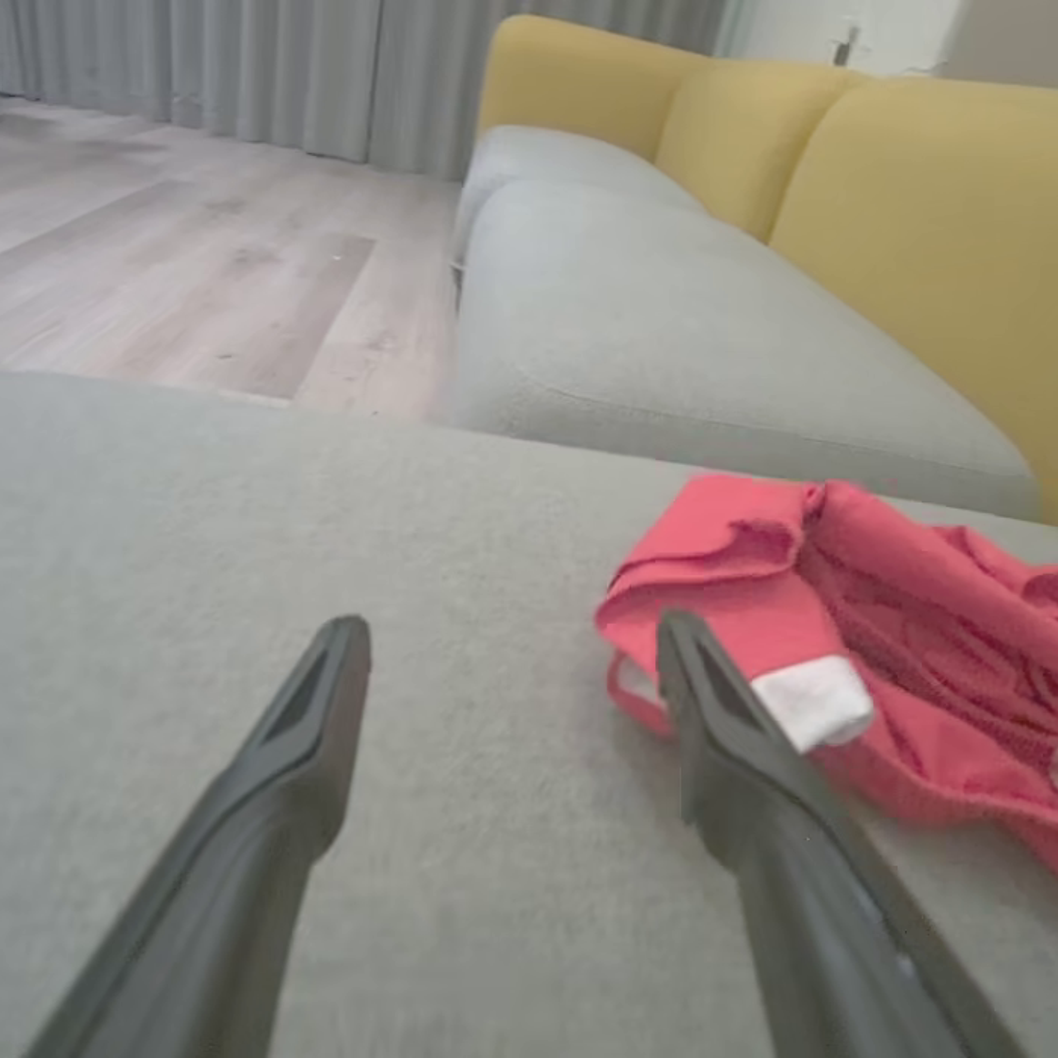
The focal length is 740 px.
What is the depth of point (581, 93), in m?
2.582
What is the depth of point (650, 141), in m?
2.635
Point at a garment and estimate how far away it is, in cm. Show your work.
Pixel: (1031, 733)
Edge pixels: (919, 822), (1019, 561)
Size in pixels = √((1019 − 919)² + (822 − 561)²) = 280 px
True size ≈ 9.3 cm
Distance = focal length × true size ÷ size in pixels = 740 × 9.3 ÷ 280 = 24.6 cm
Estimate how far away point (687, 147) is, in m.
2.210
